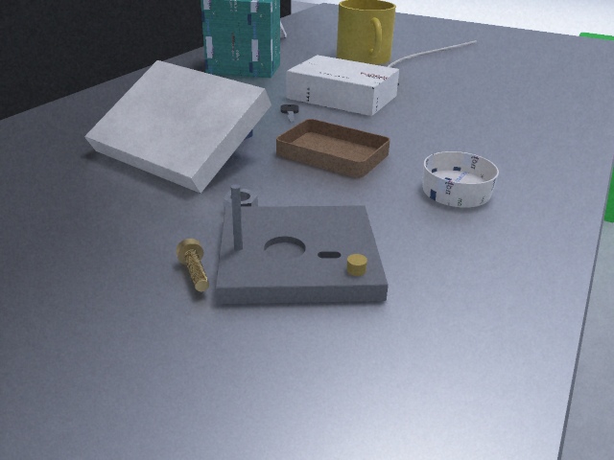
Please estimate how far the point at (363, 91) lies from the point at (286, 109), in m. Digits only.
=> 0.094
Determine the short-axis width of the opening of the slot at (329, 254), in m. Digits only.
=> 0.009
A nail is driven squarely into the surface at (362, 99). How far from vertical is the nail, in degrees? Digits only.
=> 90
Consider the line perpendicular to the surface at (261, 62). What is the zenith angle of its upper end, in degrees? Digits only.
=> 90
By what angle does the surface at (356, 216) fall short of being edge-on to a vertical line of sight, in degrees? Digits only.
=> 90
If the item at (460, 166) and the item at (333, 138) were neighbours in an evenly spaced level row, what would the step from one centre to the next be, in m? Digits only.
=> 0.135
